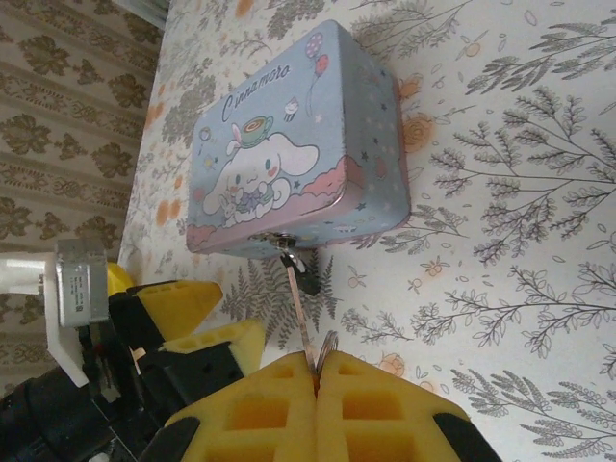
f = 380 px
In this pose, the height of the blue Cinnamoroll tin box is 3.0 inches.
